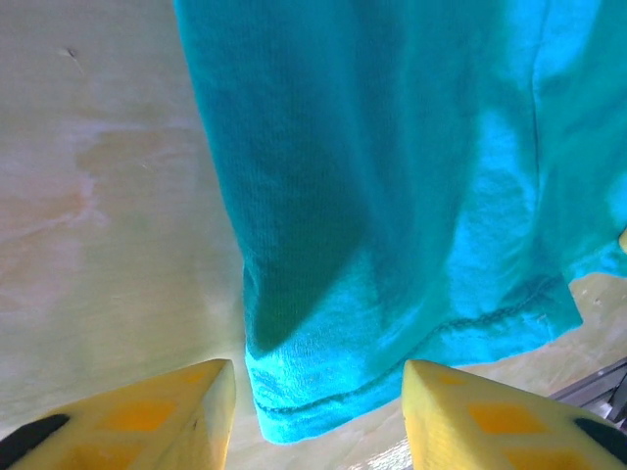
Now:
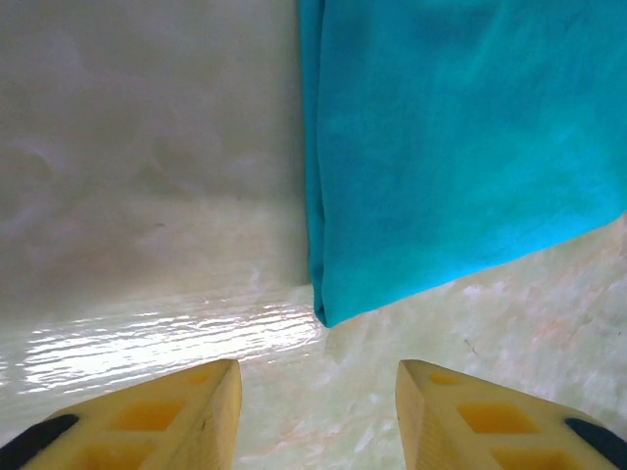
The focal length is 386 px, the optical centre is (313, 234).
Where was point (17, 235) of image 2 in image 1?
out of view
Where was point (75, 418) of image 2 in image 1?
on the gripper
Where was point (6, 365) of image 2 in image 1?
out of view
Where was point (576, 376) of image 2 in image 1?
out of view
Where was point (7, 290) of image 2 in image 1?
out of view
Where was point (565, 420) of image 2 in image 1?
on the gripper
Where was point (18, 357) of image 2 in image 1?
out of view
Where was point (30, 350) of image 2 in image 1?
out of view
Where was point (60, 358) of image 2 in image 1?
out of view
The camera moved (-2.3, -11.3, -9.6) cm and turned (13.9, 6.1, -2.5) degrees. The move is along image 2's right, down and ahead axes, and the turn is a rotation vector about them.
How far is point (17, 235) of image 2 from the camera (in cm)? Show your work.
In image 1: out of view, so can't triangulate
Depth by eye ≈ 9.3 cm
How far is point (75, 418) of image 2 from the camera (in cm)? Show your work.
In image 1: it moves with the camera, so can't triangulate
Depth by eye ≈ 6.3 cm
